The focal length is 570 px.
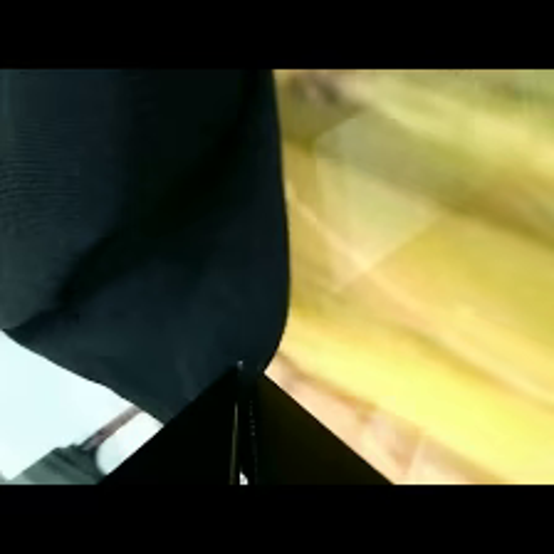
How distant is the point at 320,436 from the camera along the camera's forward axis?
143 mm

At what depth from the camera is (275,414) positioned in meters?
0.155

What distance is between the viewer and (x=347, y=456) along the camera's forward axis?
0.132 m

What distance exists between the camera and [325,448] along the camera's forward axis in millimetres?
135
